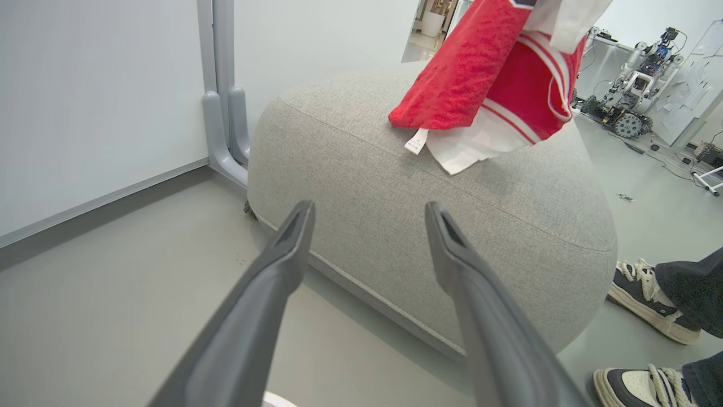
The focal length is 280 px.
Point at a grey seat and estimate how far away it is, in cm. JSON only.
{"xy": [395, 198], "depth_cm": 34.9}
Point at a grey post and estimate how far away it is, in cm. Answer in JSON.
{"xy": [223, 102], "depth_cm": 63.3}
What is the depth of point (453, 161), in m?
0.345
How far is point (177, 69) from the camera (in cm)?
51.0
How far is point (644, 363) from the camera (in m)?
0.576
